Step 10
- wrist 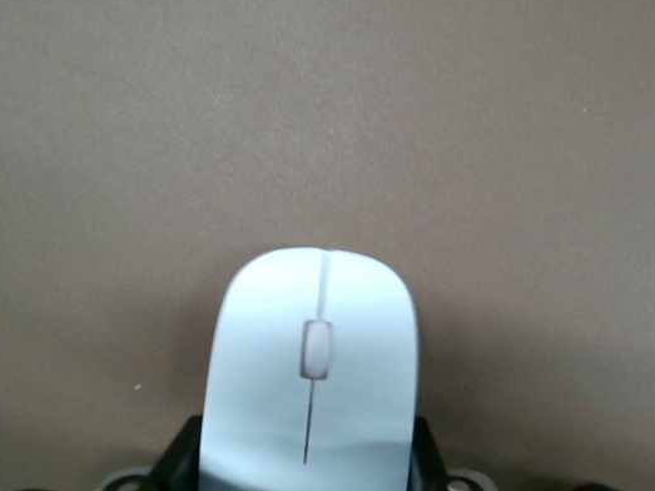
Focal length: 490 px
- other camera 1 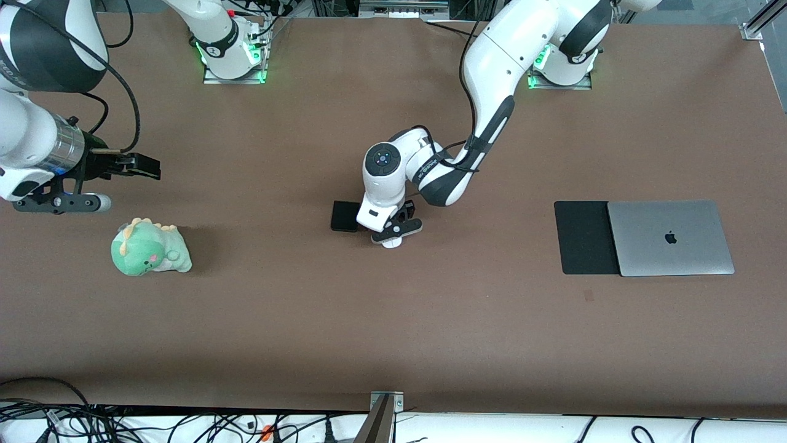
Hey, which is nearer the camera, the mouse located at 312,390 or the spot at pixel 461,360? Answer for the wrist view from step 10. The mouse located at 312,390
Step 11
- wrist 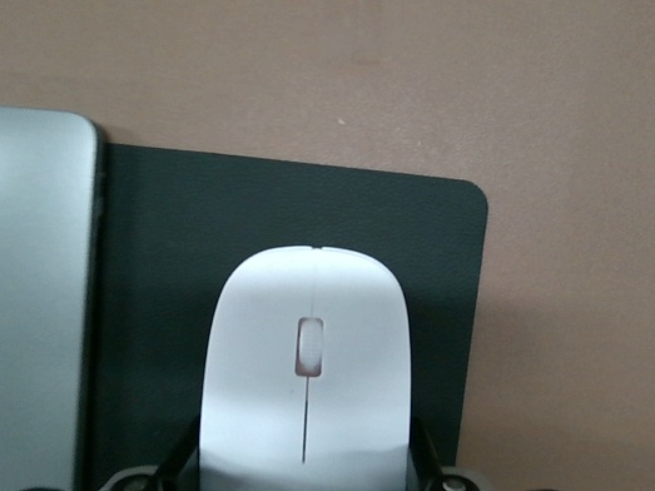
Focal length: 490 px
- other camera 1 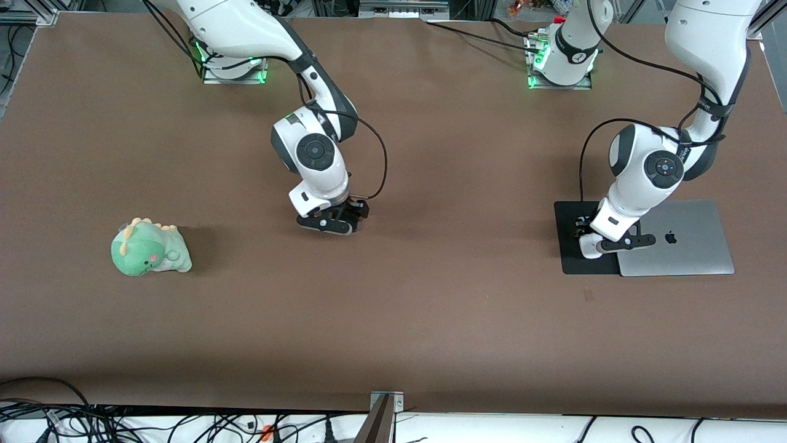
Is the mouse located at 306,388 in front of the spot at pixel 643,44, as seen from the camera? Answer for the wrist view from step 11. Yes
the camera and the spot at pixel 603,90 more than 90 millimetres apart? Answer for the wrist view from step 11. Yes
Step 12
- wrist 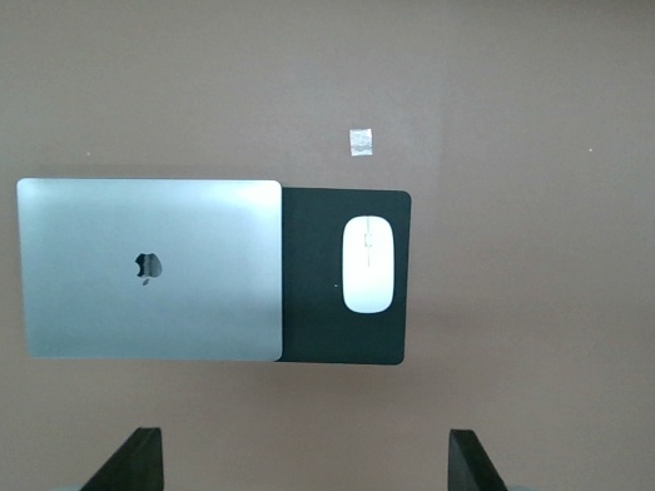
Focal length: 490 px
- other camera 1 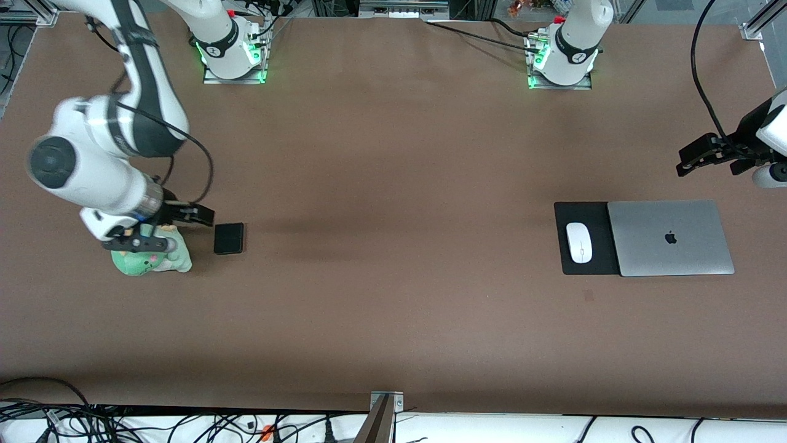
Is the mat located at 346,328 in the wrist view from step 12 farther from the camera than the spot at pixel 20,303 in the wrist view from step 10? Yes
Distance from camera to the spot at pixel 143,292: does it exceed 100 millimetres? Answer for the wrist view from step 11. Yes
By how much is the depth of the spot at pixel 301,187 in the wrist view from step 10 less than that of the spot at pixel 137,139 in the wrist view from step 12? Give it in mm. 415 millimetres
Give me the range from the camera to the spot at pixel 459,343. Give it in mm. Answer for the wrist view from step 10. Around 151 millimetres
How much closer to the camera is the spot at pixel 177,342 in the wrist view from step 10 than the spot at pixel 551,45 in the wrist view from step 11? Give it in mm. 33 millimetres
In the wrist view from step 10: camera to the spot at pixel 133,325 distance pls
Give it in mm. Around 154 millimetres
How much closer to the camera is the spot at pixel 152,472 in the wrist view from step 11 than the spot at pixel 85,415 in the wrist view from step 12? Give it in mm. 477 millimetres
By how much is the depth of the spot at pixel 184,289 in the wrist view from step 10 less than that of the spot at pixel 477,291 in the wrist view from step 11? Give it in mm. 36 millimetres
